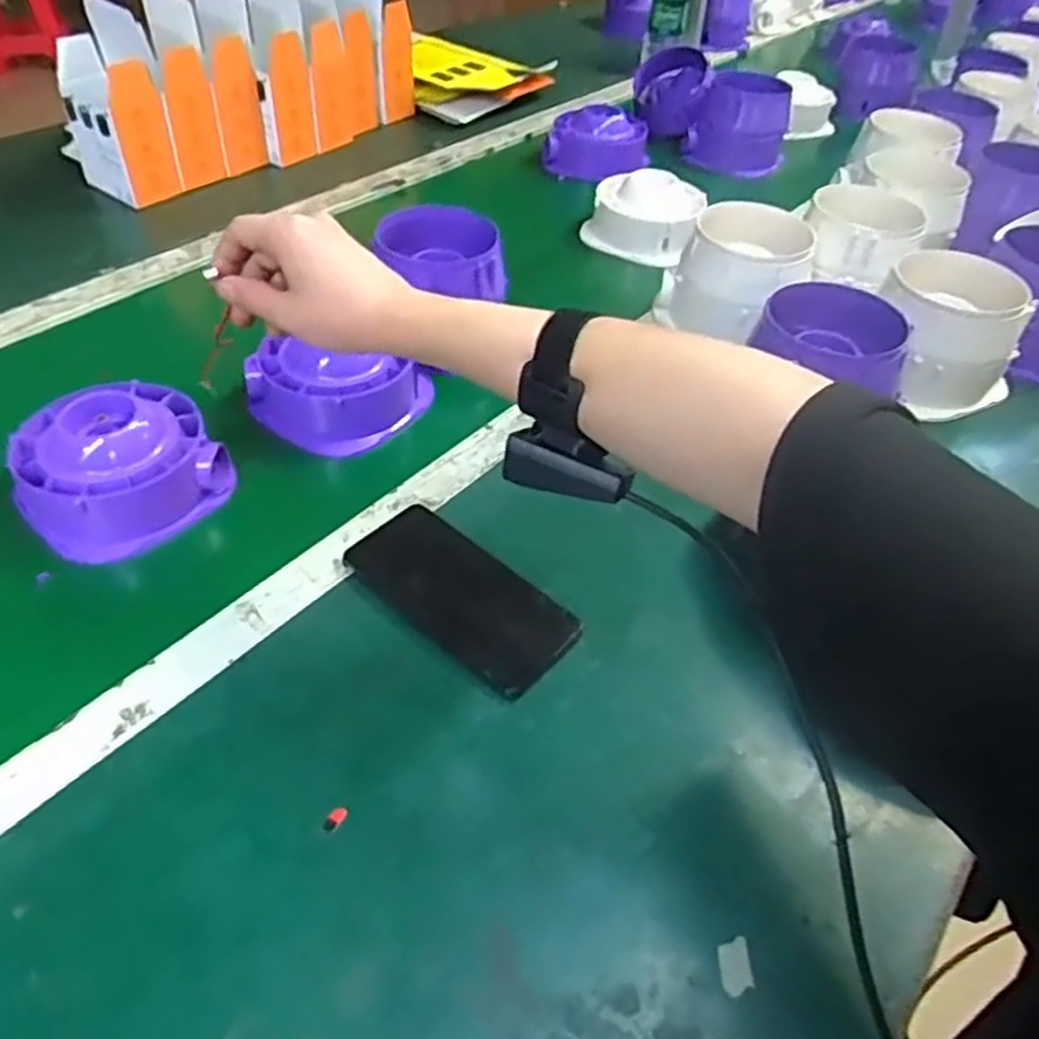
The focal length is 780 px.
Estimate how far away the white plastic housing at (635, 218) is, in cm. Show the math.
Edge pixels: (595, 190), (694, 229)
True size across the view ≈ 12.4 cm
Apparent size = √((694 − 595)² + (229 − 190)²) = 106 px
Distance = focal length × true size / apparent size = 780 × 12.4 / 106 = 91.2 cm
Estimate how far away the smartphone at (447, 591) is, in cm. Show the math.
Edge pixels: (375, 531), (551, 668)
True size across the view ≈ 15.0 cm
Apparent size = √((551 − 375)² + (668 − 531)²) = 223 px
Distance = focal length × true size / apparent size = 780 × 15.0 / 223 = 52.5 cm
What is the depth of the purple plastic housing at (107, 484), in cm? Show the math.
Edge pixels: (24, 522), (201, 412)
True size across the view ≈ 15.3 cm
Apparent size = √((201 − 24)² + (522 − 412)²) = 208 px
Distance = focal length × true size / apparent size = 780 × 15.3 / 208 = 57.4 cm
